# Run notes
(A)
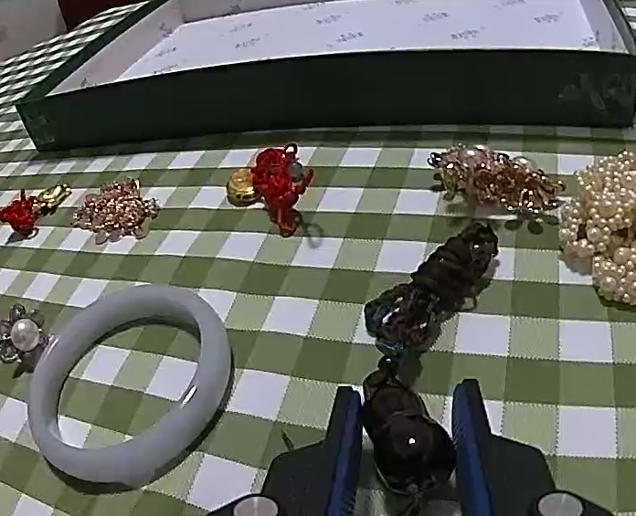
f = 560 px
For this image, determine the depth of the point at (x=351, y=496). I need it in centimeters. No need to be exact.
9cm

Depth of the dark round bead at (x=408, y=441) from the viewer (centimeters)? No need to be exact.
11cm

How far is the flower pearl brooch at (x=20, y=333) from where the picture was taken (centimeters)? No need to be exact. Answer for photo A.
17cm

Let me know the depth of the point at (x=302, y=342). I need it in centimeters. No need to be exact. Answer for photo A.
16cm

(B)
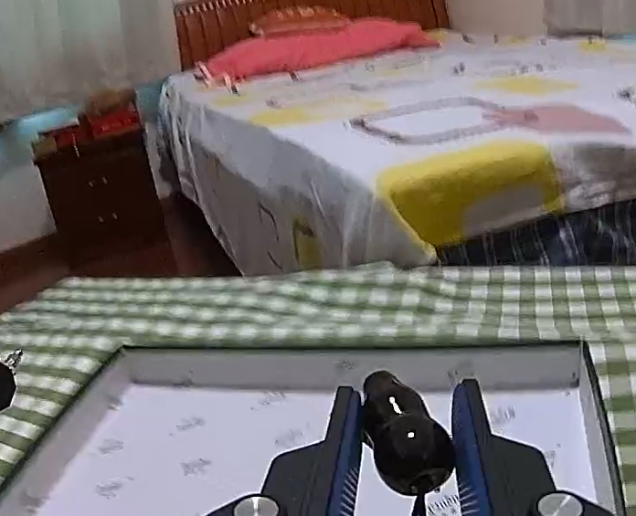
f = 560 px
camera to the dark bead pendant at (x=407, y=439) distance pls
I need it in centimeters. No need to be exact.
11cm

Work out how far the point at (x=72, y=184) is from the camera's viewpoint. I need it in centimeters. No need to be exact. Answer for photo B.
205cm

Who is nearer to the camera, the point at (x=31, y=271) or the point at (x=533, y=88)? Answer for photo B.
the point at (x=533, y=88)

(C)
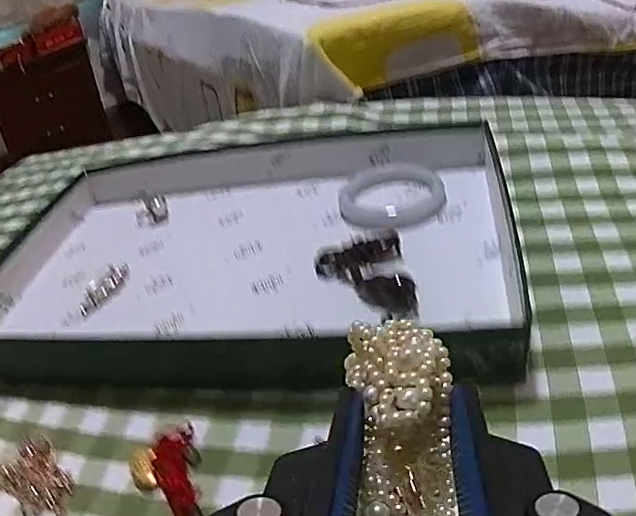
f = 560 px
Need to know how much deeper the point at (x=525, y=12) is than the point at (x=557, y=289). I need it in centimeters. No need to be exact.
41cm

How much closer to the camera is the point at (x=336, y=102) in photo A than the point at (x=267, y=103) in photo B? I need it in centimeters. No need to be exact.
97cm

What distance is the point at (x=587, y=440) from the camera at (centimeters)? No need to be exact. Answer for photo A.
12cm

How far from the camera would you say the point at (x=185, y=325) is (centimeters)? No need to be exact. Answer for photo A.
18cm

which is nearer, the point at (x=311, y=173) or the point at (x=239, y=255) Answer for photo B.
the point at (x=311, y=173)

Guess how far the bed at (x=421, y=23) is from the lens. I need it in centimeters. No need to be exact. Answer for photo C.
61cm

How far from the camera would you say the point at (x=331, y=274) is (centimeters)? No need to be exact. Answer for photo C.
31cm

